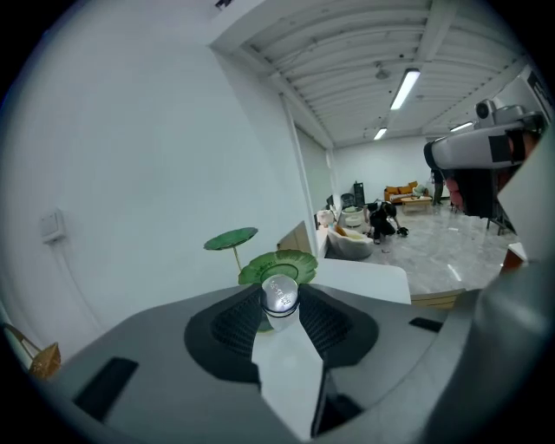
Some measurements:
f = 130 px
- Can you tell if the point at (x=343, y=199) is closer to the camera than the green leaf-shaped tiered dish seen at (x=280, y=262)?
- Nope.
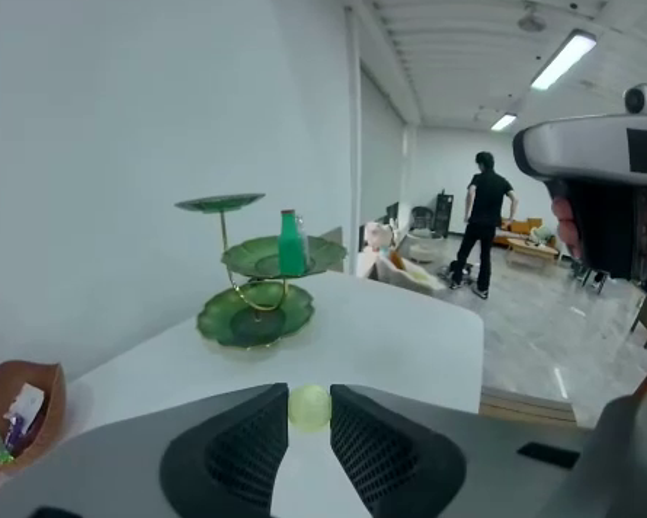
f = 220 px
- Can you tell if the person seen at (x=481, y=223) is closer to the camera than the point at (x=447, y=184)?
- Yep.
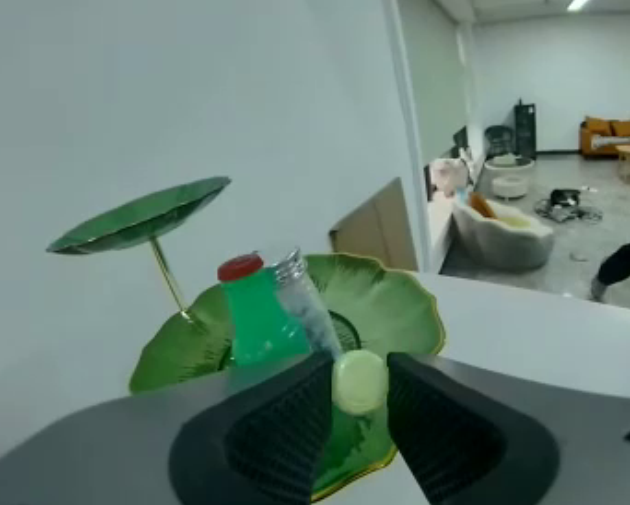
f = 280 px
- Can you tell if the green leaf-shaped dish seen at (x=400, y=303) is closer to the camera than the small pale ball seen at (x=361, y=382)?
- Nope.
